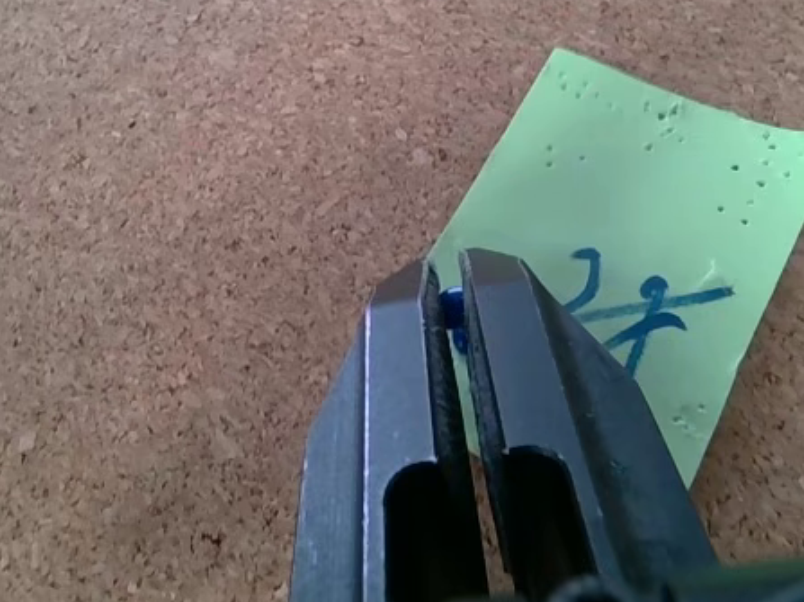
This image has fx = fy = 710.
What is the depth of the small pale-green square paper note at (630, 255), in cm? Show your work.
Physical size ≈ 5.4 cm
Endpoints: (472, 186), (762, 312)
Apparent size = √((762 - 472)² + (312 - 186)²) = 316 px
Distance from the camera = focal length × physical size / apparent size = 710 × 5.4 / 316 = 12.1 cm
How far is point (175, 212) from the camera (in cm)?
14.2
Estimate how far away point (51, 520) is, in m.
0.12
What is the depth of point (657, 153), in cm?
13.2
